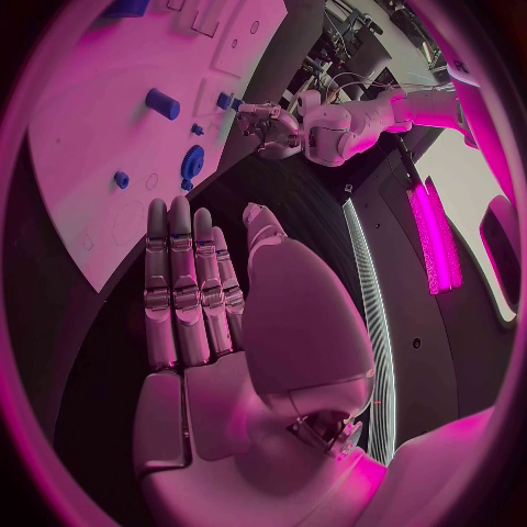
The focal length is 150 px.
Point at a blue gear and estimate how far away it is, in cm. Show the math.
Location: (192, 161)
Edges: (189, 179), (196, 145)
Span in the image = √((196 − 189)² + (179 − 145)²) = 35 px
Real span ≈ 5.4 cm
Depth = focal length × real span ÷ span in the image = 150 × 5.4 ÷ 35 = 23.1 cm
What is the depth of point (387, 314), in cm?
104.8
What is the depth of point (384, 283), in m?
1.20
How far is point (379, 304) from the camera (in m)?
1.17
